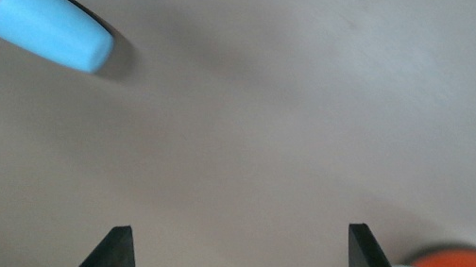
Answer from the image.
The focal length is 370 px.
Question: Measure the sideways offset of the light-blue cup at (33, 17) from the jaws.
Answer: 24 centimetres to the left, approximately.

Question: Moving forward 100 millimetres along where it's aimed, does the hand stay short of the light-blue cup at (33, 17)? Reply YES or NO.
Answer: YES.

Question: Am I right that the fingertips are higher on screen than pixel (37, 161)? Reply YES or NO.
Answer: NO.

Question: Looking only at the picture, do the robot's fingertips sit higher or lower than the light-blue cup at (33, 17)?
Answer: In the picture, the robot's fingertips appear lower than the light-blue cup at (33, 17).

